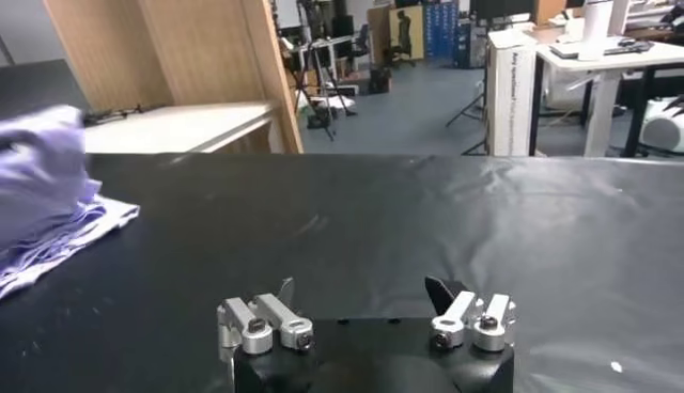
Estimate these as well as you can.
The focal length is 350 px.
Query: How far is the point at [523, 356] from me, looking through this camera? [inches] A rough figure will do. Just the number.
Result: 12
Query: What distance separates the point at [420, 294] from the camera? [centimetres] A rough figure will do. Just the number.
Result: 39
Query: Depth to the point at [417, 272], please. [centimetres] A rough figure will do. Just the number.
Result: 42
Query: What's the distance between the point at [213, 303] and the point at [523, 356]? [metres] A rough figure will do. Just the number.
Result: 0.34
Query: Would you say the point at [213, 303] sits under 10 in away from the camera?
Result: no
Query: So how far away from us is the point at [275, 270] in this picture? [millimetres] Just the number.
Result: 482
